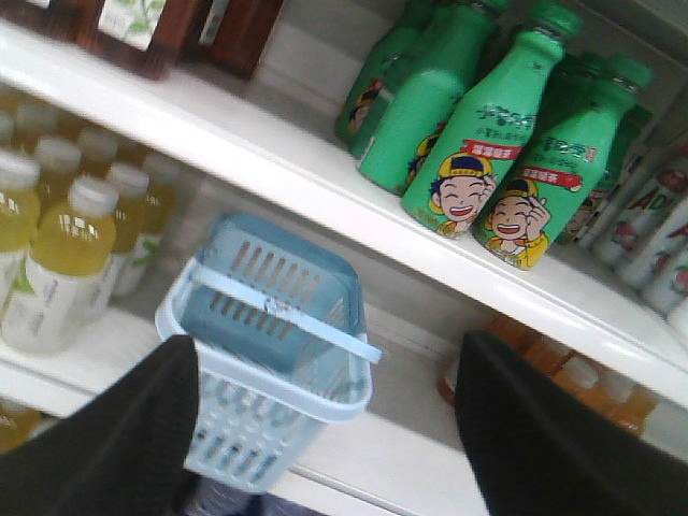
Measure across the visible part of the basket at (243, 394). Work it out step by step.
Real span ≈ 28.8 cm
Edge pixels: (204, 475), (316, 246)
Span in the image = √((316 - 204)² + (475 - 246)²) = 255 px
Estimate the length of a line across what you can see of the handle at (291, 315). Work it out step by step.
Real span ≈ 17.1 cm
Edge pixels: (193, 270), (381, 356)
Span in the image = √((381 - 193)² + (356 - 270)²) = 207 px
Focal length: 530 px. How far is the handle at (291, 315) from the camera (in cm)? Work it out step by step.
Distance from the camera = focal length × real span / span in the image = 530 × 17.1 / 207 = 43.8 cm
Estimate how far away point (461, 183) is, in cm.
44.7
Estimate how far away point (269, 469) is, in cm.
48.6
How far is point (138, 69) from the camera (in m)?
0.428
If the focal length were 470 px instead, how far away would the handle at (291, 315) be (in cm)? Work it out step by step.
Distance from the camera = focal length × real span / span in the image = 470 × 17.1 / 207 = 38.8 cm
